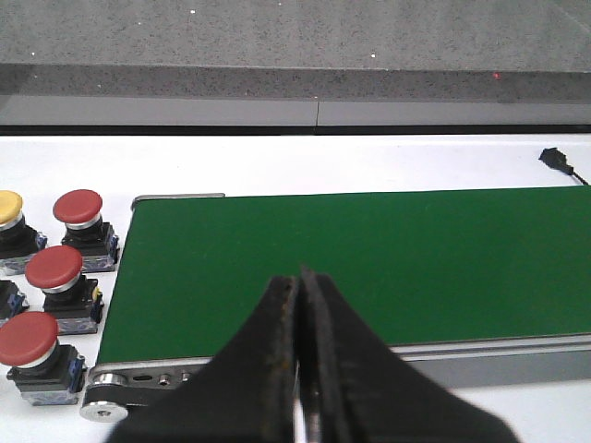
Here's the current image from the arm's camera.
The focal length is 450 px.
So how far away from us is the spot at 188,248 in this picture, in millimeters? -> Somewhere near 356 mm.
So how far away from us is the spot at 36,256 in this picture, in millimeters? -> Somewhere near 337 mm.
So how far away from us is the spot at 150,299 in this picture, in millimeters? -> Somewhere near 322 mm.
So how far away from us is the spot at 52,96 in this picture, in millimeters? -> Somewhere near 534 mm.
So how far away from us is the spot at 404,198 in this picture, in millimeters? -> Somewhere near 407 mm.
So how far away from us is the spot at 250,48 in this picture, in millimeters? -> Somewhere near 548 mm.
